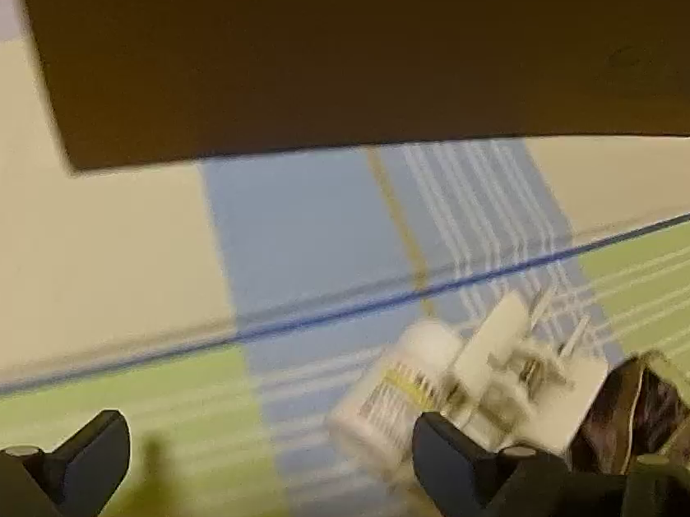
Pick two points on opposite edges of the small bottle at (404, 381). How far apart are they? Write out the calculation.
Physical span ~ 5.2 cm
Edge pixels: (352, 459), (444, 323)
Apparent span = sqrt((444 - 352)**2 + (459 - 323)**2) = 164 px
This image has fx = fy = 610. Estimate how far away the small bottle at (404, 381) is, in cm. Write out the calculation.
Distance from the camera = focal length * physical span / apparent span = 610 * 5.2 / 164 = 19.3 cm
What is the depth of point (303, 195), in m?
0.237
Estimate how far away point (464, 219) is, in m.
0.239
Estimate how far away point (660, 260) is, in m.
0.241
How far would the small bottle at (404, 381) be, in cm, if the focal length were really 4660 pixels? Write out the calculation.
Distance from the camera = focal length * physical span / apparent span = 4660 * 5.2 / 164 = 147.8 cm
